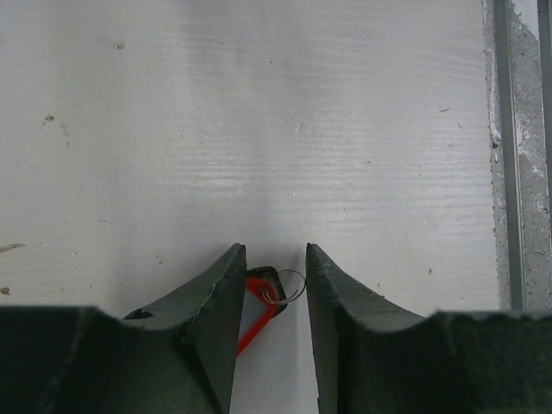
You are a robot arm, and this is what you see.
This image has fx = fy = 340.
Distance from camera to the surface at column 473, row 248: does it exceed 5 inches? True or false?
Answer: true
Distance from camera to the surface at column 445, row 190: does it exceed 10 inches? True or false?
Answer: false
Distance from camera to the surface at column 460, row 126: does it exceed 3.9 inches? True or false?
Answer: true
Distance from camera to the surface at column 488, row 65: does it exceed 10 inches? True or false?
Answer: false
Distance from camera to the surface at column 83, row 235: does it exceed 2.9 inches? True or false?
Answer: true
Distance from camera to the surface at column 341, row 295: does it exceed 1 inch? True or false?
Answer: true
